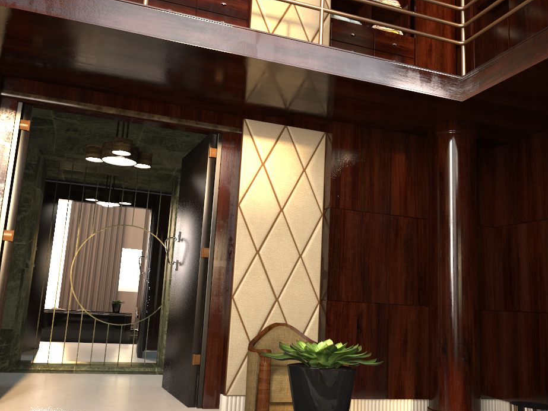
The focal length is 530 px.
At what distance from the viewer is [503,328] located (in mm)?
3749

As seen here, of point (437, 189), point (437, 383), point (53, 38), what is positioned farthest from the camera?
point (437, 189)

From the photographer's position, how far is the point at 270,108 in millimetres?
3461

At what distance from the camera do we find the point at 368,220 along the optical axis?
3.59 meters

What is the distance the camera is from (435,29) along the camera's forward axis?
423 centimetres

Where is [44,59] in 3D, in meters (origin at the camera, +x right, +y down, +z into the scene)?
(-1.28, -0.81, 2.91)

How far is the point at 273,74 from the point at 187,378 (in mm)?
1958

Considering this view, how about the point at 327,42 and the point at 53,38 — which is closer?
the point at 53,38

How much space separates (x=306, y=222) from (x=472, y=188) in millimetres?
1109

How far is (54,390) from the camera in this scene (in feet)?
11.7

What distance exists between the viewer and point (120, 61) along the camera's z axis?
114 inches

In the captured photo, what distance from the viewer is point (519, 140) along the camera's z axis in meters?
3.80

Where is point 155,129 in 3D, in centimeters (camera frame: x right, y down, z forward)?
(-98, -63, 433)

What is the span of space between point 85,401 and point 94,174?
2.36m

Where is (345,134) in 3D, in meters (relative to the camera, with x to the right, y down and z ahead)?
(0.50, -0.49, 3.64)

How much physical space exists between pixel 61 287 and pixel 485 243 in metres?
3.60

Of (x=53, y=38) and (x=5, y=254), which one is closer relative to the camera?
(x=53, y=38)

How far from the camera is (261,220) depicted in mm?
3428

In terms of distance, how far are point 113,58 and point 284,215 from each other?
144cm

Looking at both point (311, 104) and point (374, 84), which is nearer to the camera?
point (374, 84)

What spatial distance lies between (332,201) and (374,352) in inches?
40.3

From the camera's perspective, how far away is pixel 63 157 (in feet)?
15.5

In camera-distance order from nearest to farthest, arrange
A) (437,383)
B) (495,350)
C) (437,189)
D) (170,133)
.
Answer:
(437,383) < (437,189) < (495,350) < (170,133)
